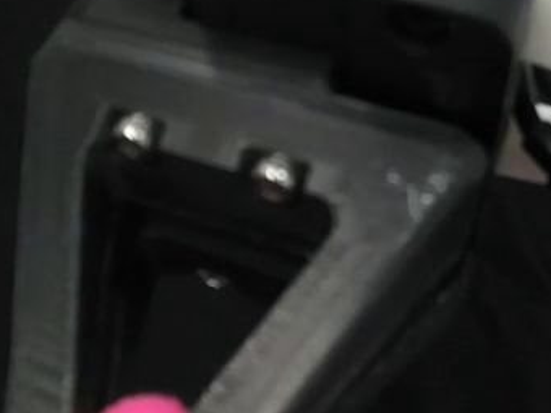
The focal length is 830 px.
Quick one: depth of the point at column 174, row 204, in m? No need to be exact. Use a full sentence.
From the lens, the point at column 174, row 204 is about 0.12 m away.
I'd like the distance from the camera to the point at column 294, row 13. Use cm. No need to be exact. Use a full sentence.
Measured from the camera, the point at column 294, row 13 is 11 cm away.
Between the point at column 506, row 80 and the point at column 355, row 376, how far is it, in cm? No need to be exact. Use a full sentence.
The estimated distance from the point at column 506, row 80 to the point at column 355, row 376 is 4 cm.
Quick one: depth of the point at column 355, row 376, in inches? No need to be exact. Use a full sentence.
The distance between the lens and the point at column 355, row 376 is 4 in.
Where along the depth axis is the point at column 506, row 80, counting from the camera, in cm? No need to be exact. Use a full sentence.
In camera coordinates, the point at column 506, row 80 has a depth of 9 cm.
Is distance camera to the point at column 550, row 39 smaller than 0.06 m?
no
